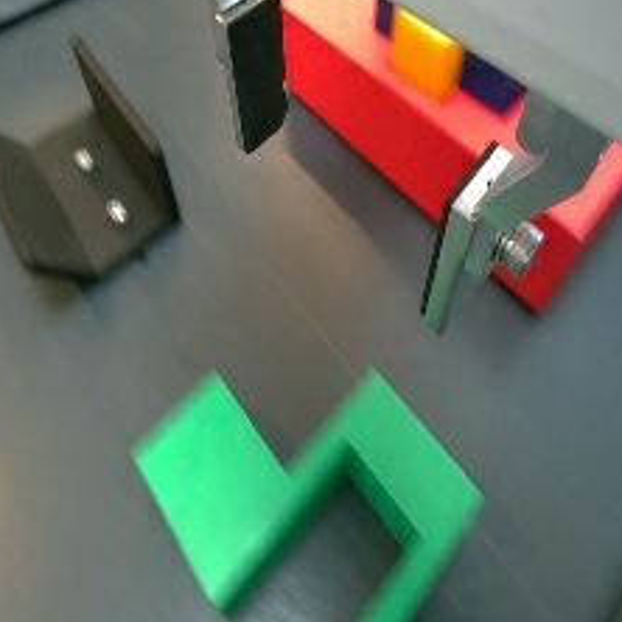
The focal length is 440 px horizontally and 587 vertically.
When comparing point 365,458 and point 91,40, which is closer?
point 365,458

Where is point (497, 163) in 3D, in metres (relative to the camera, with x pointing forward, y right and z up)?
(0.115, 0.050, 0.030)

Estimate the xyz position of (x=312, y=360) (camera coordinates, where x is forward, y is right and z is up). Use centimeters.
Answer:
(24.2, 0.1, -2.0)

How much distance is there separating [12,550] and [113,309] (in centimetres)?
10.3

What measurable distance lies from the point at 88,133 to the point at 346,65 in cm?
19.2

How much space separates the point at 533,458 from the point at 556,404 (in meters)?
0.028

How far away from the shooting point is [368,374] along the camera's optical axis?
237 millimetres

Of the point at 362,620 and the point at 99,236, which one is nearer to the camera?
the point at 362,620

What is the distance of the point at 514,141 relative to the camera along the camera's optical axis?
0.235 meters

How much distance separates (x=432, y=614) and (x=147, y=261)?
21.5cm

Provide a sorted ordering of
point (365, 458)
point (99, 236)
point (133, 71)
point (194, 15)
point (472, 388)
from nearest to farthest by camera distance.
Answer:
1. point (365, 458)
2. point (472, 388)
3. point (99, 236)
4. point (133, 71)
5. point (194, 15)

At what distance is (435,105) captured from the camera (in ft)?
0.824

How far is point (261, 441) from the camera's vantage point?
19.2cm

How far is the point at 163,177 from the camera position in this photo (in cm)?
26.1

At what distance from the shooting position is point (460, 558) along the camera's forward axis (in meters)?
0.197

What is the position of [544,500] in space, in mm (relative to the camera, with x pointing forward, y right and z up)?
(206, 112, -68)

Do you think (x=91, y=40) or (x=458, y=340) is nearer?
(x=458, y=340)

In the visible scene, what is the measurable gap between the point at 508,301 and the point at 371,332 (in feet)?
0.276

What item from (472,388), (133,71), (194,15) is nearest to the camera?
(472,388)

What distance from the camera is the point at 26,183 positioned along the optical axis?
0.915 feet

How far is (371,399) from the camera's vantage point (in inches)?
7.83

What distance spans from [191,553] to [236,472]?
29mm

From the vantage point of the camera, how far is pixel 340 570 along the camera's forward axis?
0.196 meters
